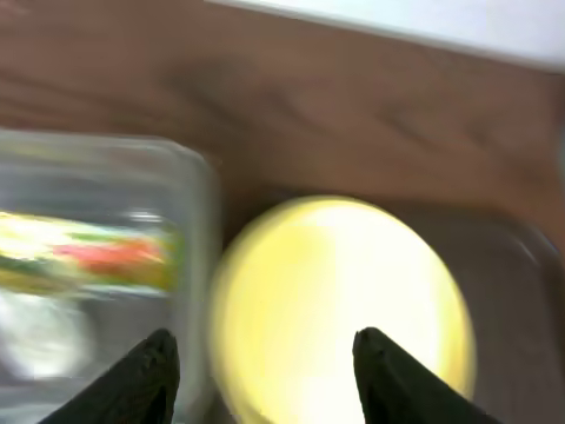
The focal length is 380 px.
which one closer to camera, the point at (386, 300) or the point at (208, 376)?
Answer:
The point at (208, 376), I think.
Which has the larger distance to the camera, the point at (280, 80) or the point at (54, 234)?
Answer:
The point at (280, 80) is the farther one.
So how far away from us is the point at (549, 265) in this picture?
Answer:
Looks like 343 mm.
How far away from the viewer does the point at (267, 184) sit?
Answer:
312 mm, roughly.
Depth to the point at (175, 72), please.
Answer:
It's roughly 326 mm from the lens.
